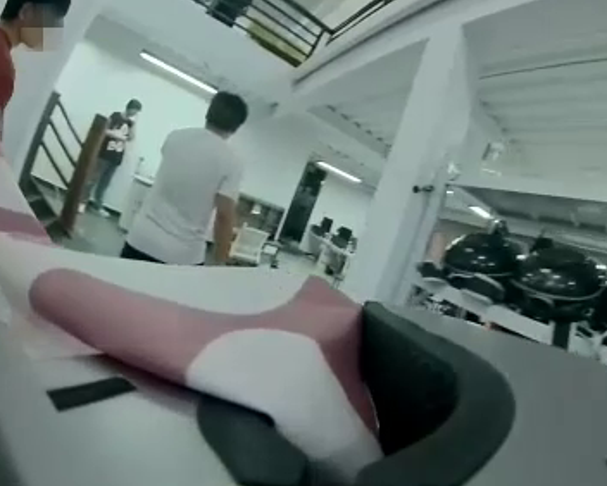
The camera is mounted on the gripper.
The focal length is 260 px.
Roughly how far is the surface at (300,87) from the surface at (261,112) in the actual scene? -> 1.61 metres
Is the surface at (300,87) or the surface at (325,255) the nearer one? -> the surface at (300,87)
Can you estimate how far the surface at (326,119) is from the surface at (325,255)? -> 4.07 metres
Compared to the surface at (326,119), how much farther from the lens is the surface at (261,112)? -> 0.80 metres
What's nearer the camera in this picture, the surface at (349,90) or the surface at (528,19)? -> the surface at (528,19)
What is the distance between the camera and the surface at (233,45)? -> 2.63 metres
